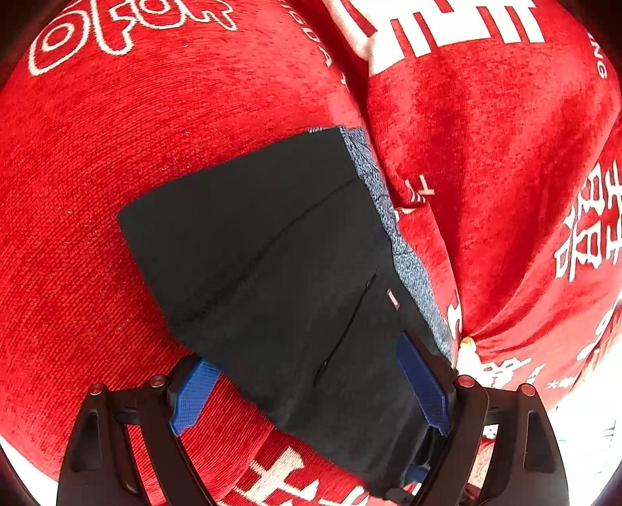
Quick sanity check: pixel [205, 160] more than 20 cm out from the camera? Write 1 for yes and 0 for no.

0

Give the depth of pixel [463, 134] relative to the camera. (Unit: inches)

About 8.6 in.

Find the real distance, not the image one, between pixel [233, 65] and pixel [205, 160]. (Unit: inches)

About 3.1 in.

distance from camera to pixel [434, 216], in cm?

About 31.0 cm.

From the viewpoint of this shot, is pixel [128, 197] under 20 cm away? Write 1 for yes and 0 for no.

1

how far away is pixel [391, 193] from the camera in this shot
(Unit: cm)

About 29.7 cm.

